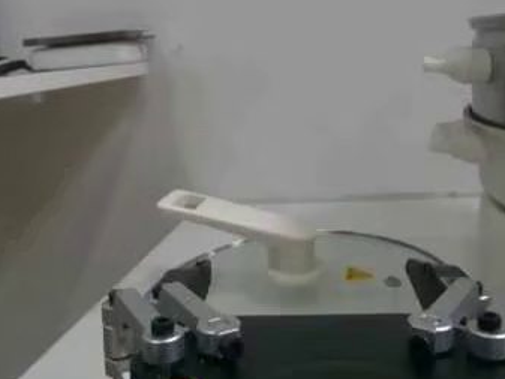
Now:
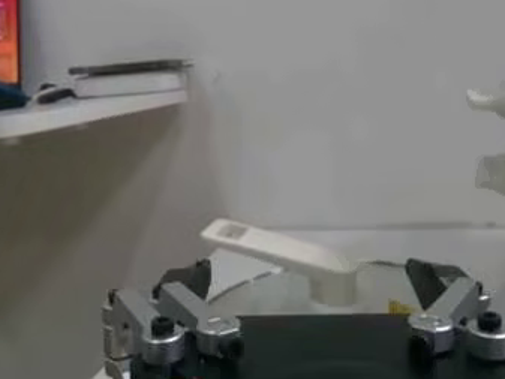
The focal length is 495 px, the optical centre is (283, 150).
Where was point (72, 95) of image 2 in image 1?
[26, 66]
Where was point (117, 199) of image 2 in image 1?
[79, 176]
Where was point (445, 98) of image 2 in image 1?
[408, 68]
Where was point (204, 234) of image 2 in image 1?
[160, 204]
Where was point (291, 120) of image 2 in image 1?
[254, 92]
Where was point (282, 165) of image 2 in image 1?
[246, 138]
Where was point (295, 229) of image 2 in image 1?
[261, 203]
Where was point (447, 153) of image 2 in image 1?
[410, 124]
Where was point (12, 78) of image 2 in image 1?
out of view
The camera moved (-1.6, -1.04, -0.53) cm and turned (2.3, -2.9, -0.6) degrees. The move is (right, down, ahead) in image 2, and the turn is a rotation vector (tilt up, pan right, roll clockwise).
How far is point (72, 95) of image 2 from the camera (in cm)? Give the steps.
In image 1: (26, 66)
Lens distortion: small
Without the rotation = (26, 66) rotated by (-2.3, 2.9, 0.6) degrees = (59, 86)
Parallax in x = 59 − 72 = -13 px
Pixels from centre = 59 − 283 = -224 px
Depth = (focal length × move right − pixels from centre × move ahead) ÷ parallax = (495 × (-1.6) − (-224) × (-0.53)) ÷ (-13) = (-792 − 118.72) ÷ (-13) = -910.72 ÷ (-13) = 70.1 cm
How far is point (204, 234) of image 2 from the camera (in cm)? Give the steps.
In image 1: (160, 204)
Lens distortion: small
Without the rotation = (160, 204) rotated by (-2.3, 2.9, 0.6) degrees = (185, 222)
Parallax in x = 185 − 204 = -19 px
Pixels from centre = 185 − 283 = -98 px
Depth = (focal length × move right − pixels from centre × move ahead) ÷ parallax = (495 × (-1.6) − (-98) × (-0.53)) ÷ (-19) = (-792 − 51.94) ÷ (-19) = -843.94 ÷ (-19) = 44.4 cm
